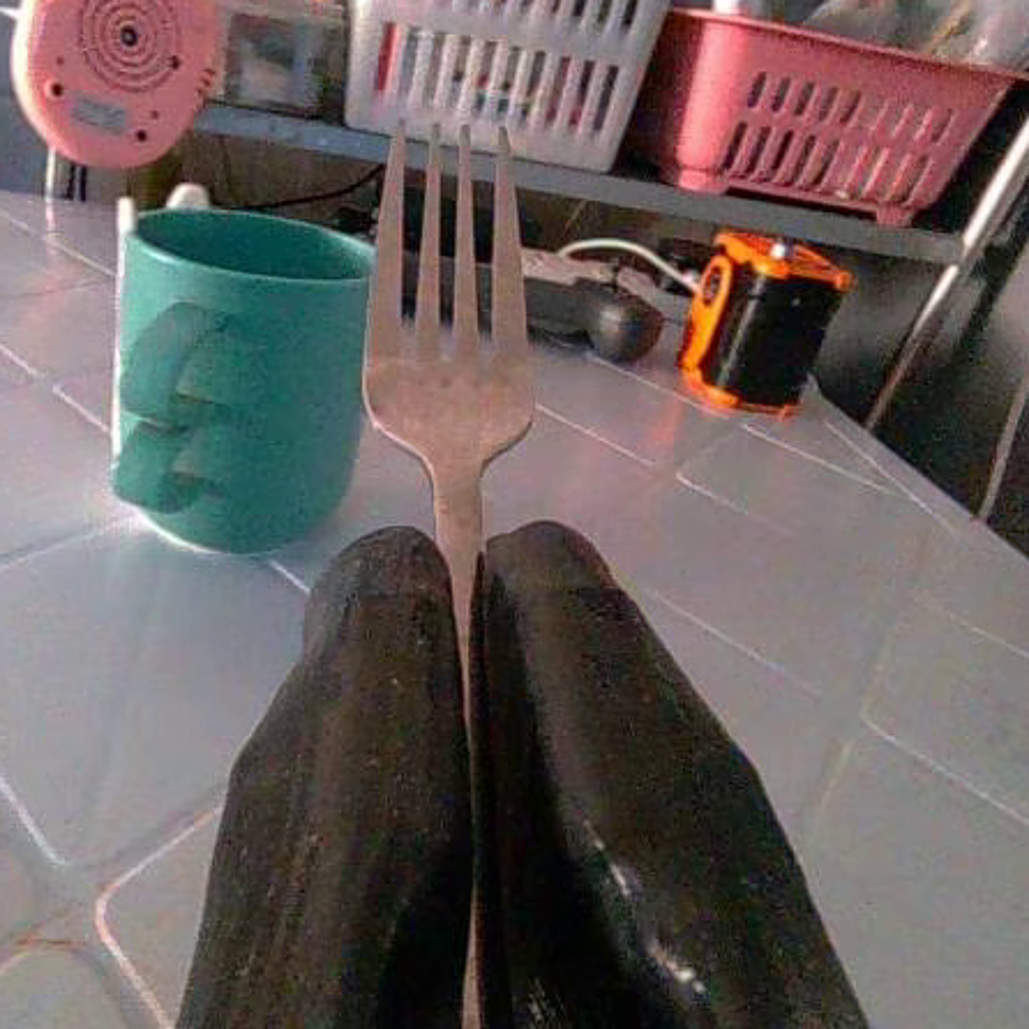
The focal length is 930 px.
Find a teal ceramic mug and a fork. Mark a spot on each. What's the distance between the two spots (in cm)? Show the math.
Teal ceramic mug: at (236, 409), depth ≈ 26.0 cm
Fork: at (457, 409), depth ≈ 12.6 cm
Offset in the image plane ≈ 5.3 cm
Depth offset = 26.0 − 12.6 = 13.4 cm
Distance = √(offset in the image plane² + depth offset²) = √(5.3² + 13.4²) = 14.4 cm
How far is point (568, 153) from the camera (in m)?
0.69
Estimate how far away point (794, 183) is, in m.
0.71
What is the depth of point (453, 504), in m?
0.11
